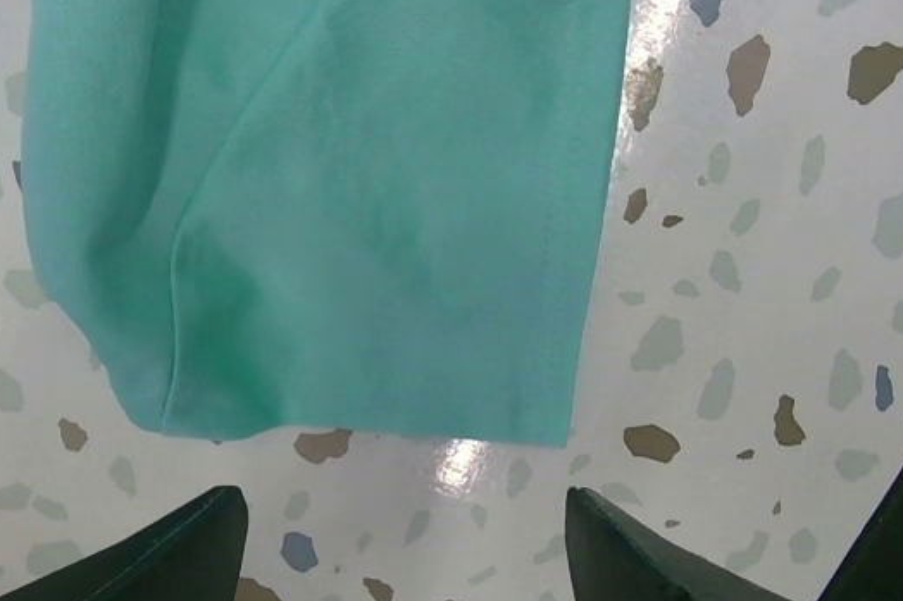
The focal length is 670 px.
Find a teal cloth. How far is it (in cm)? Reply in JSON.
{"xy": [316, 188], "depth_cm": 19.3}
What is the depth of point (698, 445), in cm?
22.6
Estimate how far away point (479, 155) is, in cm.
19.4
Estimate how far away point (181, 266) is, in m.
0.18
